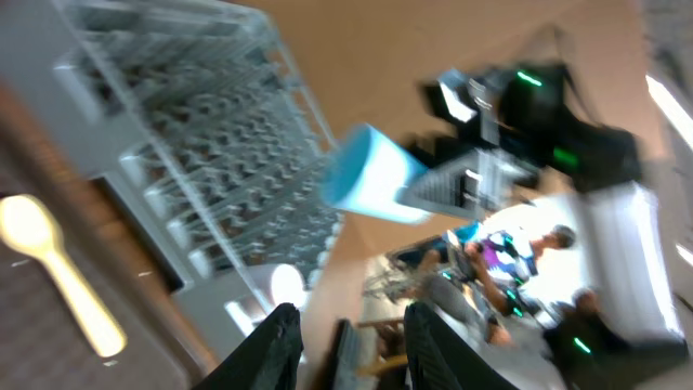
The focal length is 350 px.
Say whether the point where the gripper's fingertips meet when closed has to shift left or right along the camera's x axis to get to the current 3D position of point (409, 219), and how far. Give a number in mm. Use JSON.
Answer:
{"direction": "right", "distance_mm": 56}

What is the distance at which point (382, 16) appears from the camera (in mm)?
797

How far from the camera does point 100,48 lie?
1.266ft

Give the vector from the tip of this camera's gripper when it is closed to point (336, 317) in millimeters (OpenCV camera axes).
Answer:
(-26, 220, 635)

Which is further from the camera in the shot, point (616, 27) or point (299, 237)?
point (616, 27)

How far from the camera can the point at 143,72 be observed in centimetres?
45.0

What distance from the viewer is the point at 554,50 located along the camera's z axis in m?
0.77

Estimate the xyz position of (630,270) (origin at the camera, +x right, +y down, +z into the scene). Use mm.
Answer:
(254, 67, 314)

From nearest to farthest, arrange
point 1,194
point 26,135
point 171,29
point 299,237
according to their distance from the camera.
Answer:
point 1,194 < point 26,135 < point 171,29 < point 299,237

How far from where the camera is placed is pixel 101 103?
13.15 inches

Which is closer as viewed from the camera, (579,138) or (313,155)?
(579,138)

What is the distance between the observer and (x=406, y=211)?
312 mm

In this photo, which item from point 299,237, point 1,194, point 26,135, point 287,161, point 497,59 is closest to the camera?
point 1,194

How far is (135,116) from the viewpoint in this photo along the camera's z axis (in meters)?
0.33

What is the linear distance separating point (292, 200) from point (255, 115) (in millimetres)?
177

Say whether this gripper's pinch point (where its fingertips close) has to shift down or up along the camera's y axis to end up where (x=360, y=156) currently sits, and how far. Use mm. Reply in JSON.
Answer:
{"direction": "up", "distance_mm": 66}

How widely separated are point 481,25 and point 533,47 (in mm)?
126

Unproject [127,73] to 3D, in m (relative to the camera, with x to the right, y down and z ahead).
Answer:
(-0.271, -0.150, 0.426)

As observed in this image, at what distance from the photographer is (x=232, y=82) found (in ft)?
2.04

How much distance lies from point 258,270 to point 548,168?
0.35 m

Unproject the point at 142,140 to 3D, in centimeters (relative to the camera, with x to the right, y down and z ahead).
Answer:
(-19.9, -5.3, 33.6)

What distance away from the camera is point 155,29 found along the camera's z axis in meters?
0.47

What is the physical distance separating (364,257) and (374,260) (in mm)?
76

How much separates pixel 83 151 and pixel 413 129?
0.70 meters

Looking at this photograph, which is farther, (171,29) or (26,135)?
(171,29)

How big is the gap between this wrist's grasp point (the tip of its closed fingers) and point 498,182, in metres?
0.27

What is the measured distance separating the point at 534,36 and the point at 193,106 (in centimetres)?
72.0
